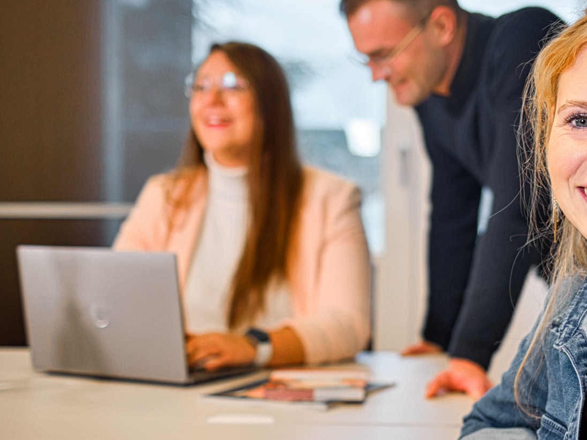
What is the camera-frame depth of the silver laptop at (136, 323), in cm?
143.6
